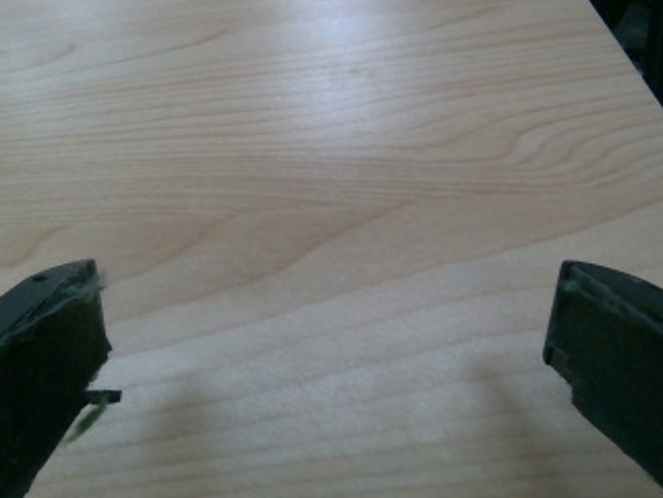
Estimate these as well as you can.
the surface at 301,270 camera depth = 13 cm.
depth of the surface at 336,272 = 13 cm.
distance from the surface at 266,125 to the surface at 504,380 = 11 cm.
